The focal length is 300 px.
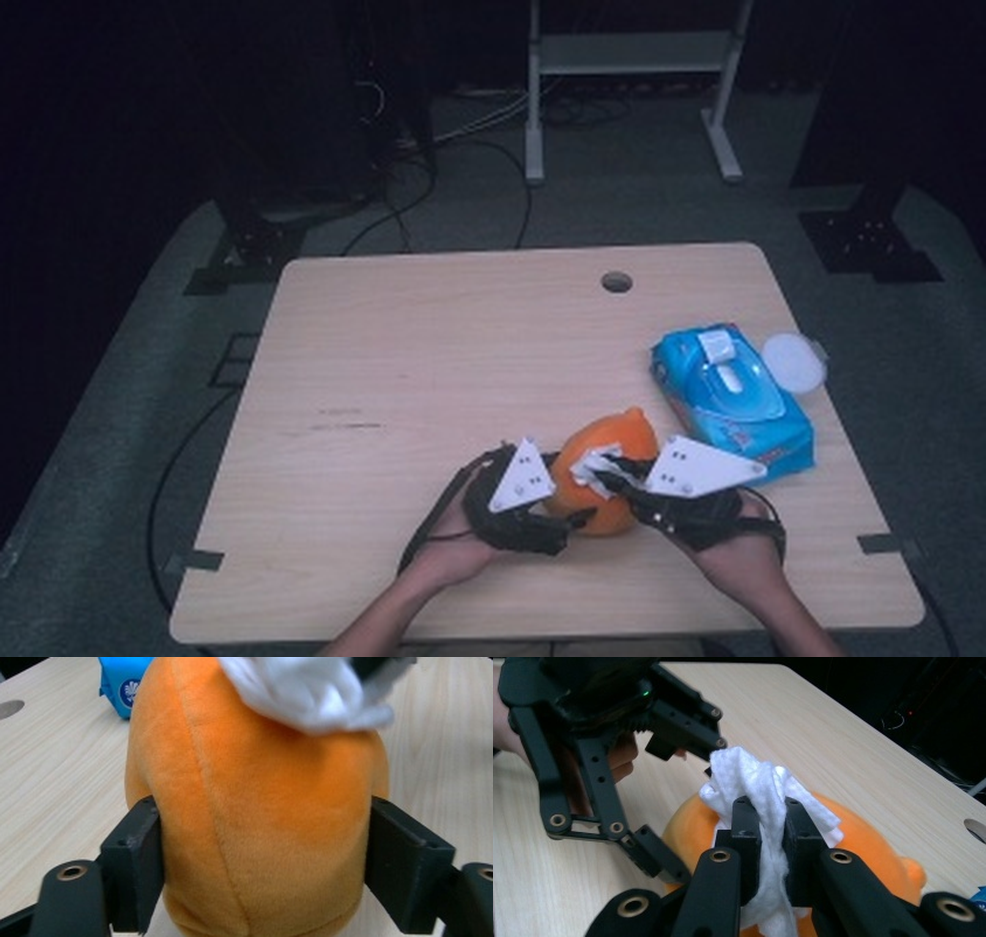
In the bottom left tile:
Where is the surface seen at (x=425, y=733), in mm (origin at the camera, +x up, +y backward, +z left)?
(53, -248, -147)

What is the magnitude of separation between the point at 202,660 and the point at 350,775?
0.047m

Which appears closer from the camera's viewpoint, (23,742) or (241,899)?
(241,899)

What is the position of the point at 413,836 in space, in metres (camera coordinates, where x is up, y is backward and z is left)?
(-0.009, -0.071, -0.039)

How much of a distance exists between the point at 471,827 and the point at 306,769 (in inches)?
6.70

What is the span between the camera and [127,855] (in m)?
0.063

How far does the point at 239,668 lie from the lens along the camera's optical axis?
0.071 m

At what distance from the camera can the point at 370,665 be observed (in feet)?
0.242

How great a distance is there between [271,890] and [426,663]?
0.365 m

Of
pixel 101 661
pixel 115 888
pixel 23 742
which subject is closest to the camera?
pixel 115 888

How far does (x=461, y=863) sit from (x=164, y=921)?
16.7 centimetres

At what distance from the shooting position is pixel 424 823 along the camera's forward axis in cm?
18.9

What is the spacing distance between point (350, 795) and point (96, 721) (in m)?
0.311

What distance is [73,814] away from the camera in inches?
8.62

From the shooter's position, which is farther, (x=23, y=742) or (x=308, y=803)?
(x=23, y=742)

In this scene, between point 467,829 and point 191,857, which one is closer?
point 191,857

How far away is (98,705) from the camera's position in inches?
13.13

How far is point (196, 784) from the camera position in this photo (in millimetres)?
69

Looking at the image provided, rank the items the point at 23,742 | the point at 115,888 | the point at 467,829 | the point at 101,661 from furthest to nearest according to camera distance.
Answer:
the point at 23,742, the point at 101,661, the point at 467,829, the point at 115,888

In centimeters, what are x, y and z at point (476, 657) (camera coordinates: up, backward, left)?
(15.1, -32.7, -24.9)

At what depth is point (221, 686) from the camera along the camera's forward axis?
71 mm

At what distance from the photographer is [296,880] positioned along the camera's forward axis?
0.225ft

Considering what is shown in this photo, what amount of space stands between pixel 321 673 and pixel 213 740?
0.089 feet
